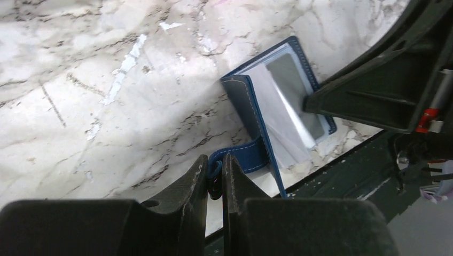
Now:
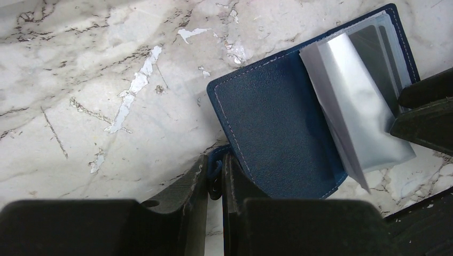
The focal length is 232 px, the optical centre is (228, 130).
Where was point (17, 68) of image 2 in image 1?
[15, 44]
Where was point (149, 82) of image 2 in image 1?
[137, 63]
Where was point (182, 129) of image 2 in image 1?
[165, 103]
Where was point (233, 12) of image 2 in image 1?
[201, 12]
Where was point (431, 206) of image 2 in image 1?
[343, 161]
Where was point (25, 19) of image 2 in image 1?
[22, 2]
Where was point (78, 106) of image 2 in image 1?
[74, 81]
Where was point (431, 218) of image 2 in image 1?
[345, 169]
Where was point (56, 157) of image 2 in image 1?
[55, 125]
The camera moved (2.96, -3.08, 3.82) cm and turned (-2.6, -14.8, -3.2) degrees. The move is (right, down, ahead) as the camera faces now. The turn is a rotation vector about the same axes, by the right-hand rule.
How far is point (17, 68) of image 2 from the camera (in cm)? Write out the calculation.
Same point in image 1: (15, 44)
Lens distortion: small
Corrected for the turn = (15, 44) rotated by (2.6, 14.8, 3.2) degrees = (108, 39)
Shift in x = 108 - 17 = 91 px
Pixels from centre = 108 - 228 = -120 px
Depth = (focal length · move right - pixels from centre · move ahead) / shift = (232 · 2.96 - (-120) · 3.82) / 91 = (686.72 - (-458.4)) / 91 = 1145.12 / 91 = 12.6 cm
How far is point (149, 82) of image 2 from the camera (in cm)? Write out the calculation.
Same point in image 1: (137, 63)
Lens distortion: small
Corrected for the turn = (137, 63) rotated by (2.6, 14.8, 3.2) degrees = (204, 53)
Shift in x = 204 - 149 = 55 px
Pixels from centre = 204 - 228 = -24 px
Depth = (focal length · move right - pixels from centre · move ahead) / shift = (232 · 2.96 - (-24) · 3.82) / 55 = (686.72 - (-91.68)) / 55 = 778.4 / 55 = 14.2 cm
